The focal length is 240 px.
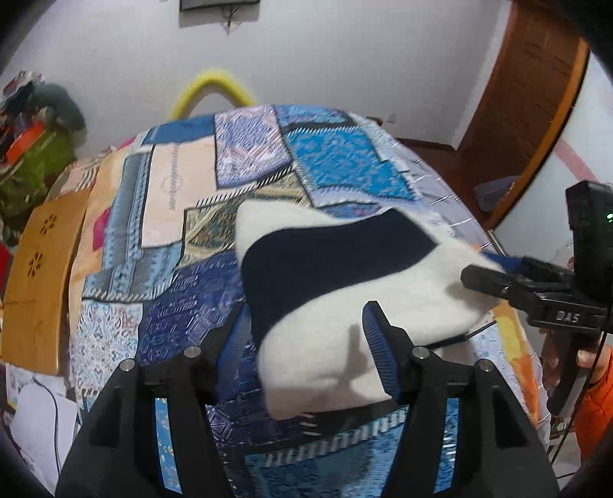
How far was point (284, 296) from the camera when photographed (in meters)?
0.181

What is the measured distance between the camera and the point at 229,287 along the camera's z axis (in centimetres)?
26.8

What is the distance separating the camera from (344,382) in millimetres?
149

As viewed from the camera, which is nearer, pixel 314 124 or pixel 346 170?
pixel 346 170

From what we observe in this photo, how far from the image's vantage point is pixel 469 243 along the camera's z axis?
0.488 meters

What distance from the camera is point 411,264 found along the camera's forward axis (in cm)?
19.6

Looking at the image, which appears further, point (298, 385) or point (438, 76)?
point (438, 76)

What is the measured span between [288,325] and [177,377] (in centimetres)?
10.4

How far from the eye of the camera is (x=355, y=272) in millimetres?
193

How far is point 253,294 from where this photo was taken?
0.639ft

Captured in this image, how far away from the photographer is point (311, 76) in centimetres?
114.1

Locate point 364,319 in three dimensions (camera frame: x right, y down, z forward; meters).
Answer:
(0.030, 0.038, 0.117)

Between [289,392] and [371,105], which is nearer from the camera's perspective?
[289,392]

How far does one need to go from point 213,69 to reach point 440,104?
68.01 inches

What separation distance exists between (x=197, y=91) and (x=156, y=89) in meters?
0.253

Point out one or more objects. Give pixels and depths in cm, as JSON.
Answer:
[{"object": "patchwork bedspread", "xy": [161, 215], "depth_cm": 41.0}, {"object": "white-and-navy garment", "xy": [345, 284], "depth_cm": 18.3}]

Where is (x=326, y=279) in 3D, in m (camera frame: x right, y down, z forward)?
(0.016, 0.026, 0.188)

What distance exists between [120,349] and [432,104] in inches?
87.85
